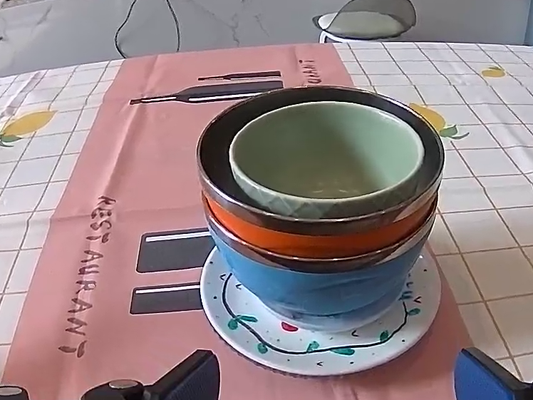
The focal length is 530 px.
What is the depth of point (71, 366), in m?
0.285
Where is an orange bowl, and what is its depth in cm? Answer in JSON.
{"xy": [283, 243], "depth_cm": 23.6}
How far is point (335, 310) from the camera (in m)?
0.271
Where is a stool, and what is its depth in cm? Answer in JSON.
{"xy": [370, 18], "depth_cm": 136.7}
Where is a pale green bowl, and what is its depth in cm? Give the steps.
Location: (316, 160)
Opposite edges: (229, 159), (422, 159)
Size in pixels = 422 - 229 = 193 px
Physical size ≈ 9.7 cm
Distance from the camera = focal length · physical size / size in pixels = 530 · 9.7 / 193 = 26.6 cm
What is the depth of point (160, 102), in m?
0.554
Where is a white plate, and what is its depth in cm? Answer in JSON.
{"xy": [240, 317], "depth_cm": 30.2}
